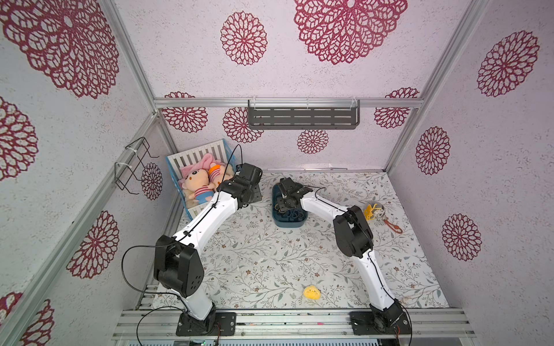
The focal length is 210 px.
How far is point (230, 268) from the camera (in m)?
0.887
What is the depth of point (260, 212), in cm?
106.6
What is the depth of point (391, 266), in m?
0.891
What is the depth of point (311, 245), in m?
0.954
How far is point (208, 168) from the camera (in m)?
1.084
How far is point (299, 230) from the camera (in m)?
1.000
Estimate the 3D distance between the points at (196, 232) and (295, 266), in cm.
52.9
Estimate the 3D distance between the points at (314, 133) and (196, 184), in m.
0.645
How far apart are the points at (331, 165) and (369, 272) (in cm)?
76.4
